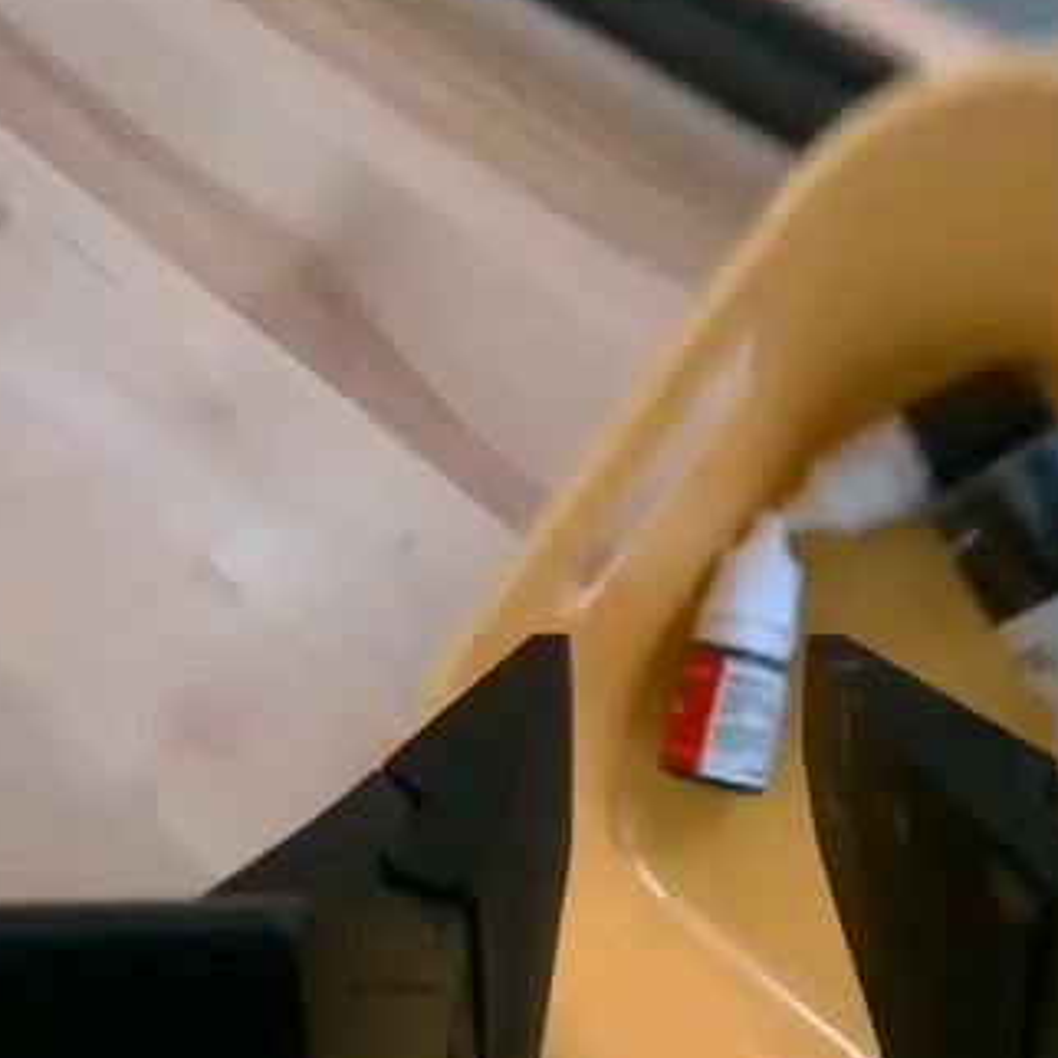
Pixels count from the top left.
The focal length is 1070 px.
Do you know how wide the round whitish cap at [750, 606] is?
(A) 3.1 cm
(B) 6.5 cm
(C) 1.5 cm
C
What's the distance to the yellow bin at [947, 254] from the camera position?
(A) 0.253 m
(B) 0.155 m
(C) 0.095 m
B
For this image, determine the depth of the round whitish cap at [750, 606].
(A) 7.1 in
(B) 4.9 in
A
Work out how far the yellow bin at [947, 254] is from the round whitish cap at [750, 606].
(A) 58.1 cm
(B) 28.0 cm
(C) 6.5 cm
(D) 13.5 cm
C
